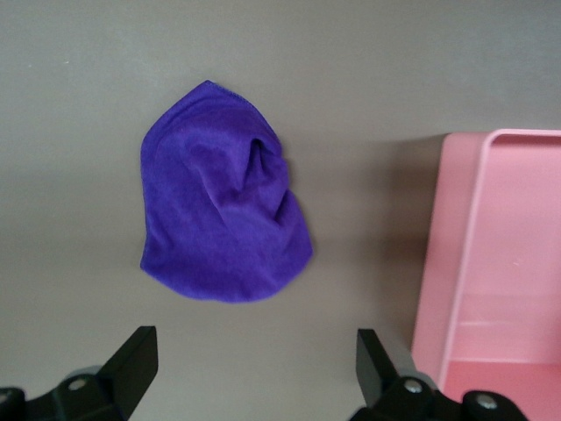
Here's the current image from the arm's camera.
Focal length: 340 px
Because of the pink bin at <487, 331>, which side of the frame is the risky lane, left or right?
right

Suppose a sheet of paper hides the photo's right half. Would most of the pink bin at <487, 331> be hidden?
yes

